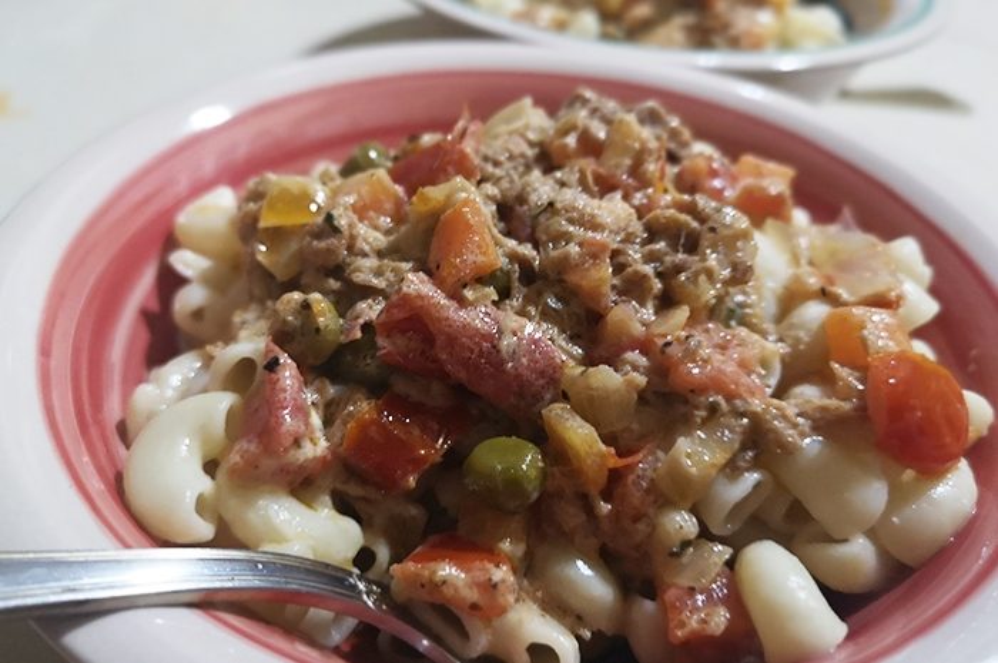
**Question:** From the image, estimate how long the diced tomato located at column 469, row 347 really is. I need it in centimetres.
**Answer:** The span of the diced tomato located at column 469, row 347 along its longest direction is 2.5 cm.

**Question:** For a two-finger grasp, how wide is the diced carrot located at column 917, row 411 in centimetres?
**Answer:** The diced carrot located at column 917, row 411 has a width of 1.2 cm.

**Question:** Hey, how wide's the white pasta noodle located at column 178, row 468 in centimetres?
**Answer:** Measured across, the white pasta noodle located at column 178, row 468 comes to 1.2 cm.

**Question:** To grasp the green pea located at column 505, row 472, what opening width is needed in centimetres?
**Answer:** The real width of the green pea located at column 505, row 472 is roughly 0.9 cm.

